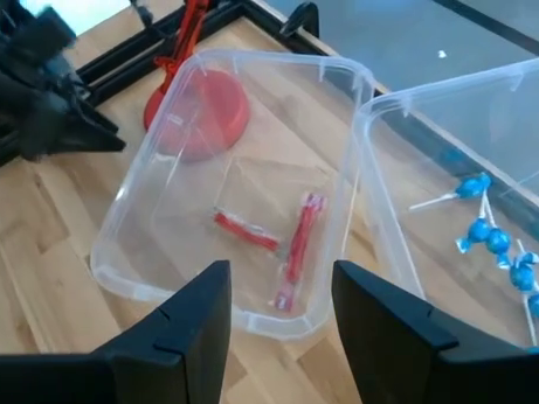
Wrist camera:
| fingertip-to-stray red stick candy seen at x=312, y=208 lateral offset (centimeters; count right as positive) | 6.0 |
| the stray red stick candy seen at x=312, y=208 depth along approach from the jaw tips (centimeters) | 32.6 |
